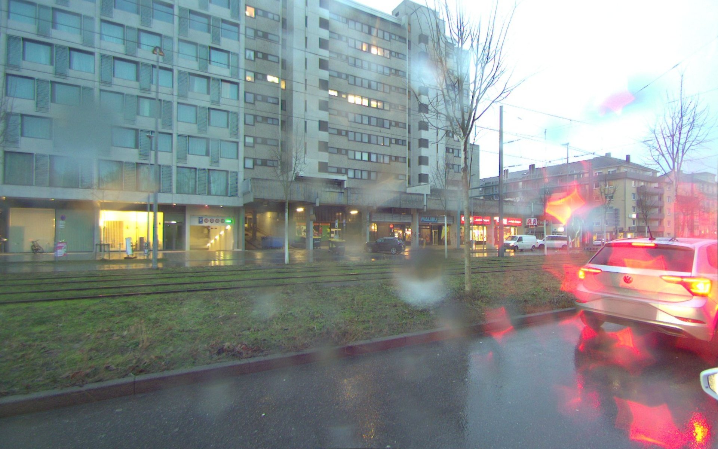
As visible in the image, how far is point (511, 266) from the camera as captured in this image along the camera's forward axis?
14564 mm

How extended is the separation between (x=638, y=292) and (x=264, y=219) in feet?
174

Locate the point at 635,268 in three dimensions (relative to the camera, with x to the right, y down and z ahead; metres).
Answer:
(3.72, 0.53, 5.00)

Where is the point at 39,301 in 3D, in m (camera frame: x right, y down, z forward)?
(-5.74, 1.27, 6.55)

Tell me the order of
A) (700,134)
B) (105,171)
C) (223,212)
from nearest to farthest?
(700,134), (105,171), (223,212)

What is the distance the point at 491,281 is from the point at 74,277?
1149 centimetres

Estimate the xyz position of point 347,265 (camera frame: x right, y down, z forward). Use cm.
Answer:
(-55, 143, 1418)

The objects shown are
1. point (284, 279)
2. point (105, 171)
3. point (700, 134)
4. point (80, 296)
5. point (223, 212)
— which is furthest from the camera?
point (223, 212)

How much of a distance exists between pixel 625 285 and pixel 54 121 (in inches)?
1482

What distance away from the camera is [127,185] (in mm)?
31553

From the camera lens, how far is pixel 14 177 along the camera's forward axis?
22.6 metres

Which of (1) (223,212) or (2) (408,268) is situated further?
(1) (223,212)

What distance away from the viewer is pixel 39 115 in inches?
1135

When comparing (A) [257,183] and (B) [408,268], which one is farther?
(A) [257,183]

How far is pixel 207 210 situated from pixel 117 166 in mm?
8322

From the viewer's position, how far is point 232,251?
3781cm

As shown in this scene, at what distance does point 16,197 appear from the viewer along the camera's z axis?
96.3 feet

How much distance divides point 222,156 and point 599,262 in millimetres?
35069

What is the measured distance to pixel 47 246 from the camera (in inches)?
1163

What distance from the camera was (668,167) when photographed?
1270 cm

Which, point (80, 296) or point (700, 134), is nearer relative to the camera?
point (80, 296)

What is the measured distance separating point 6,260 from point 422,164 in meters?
50.4

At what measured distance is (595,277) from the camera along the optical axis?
17.5ft
